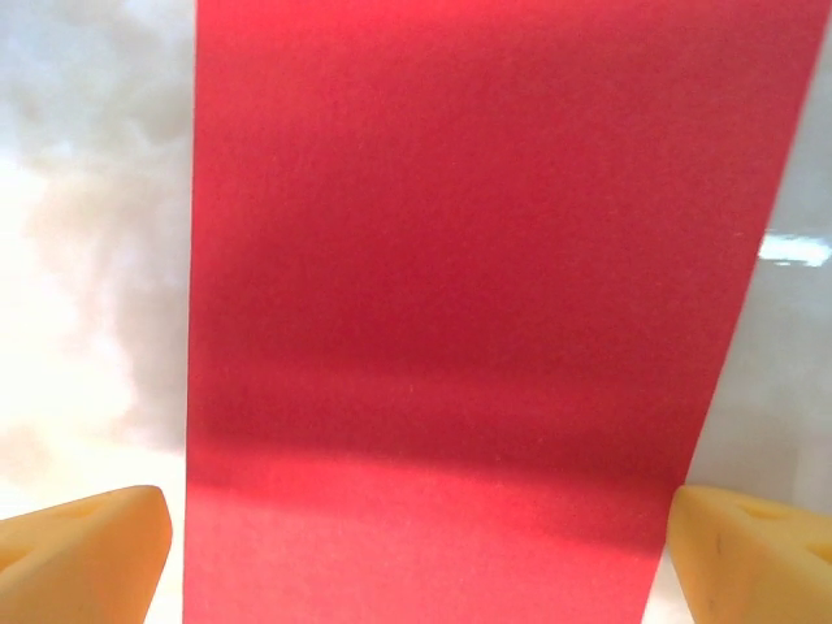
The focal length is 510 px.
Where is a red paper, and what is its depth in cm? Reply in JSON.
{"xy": [481, 215], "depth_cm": 8.7}
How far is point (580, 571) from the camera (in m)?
0.100
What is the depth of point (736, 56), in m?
0.075
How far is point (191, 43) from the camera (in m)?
0.090
